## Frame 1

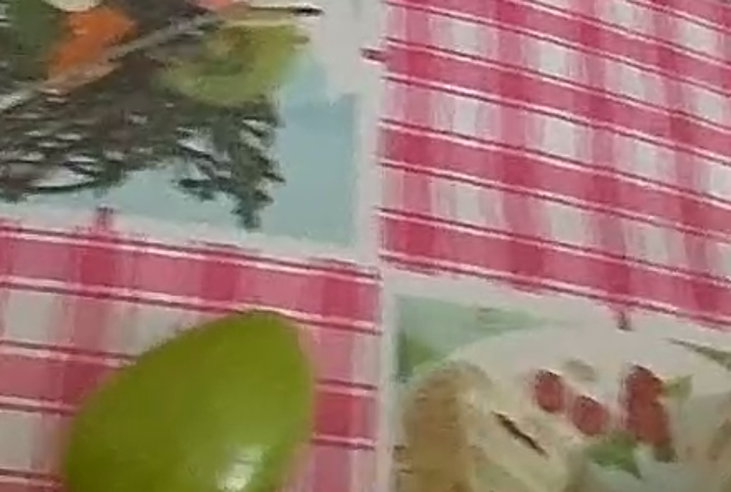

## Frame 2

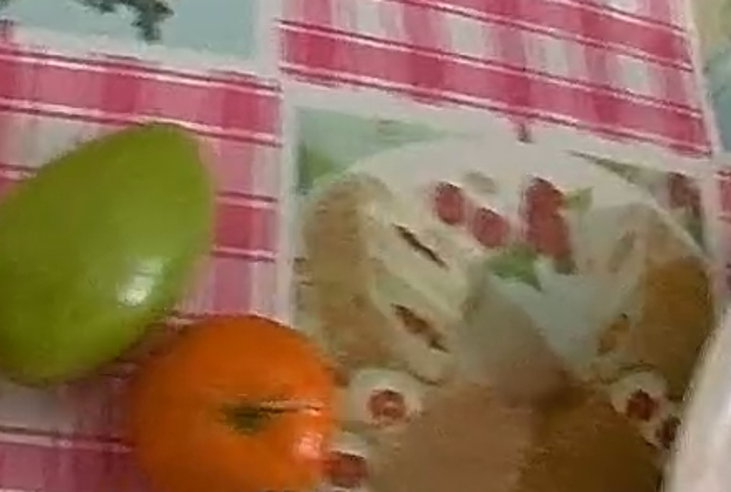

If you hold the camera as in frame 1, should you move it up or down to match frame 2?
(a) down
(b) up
(a) down
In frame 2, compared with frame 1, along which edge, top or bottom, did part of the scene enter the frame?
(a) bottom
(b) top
(a) bottom
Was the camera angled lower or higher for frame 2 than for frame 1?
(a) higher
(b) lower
(b) lower
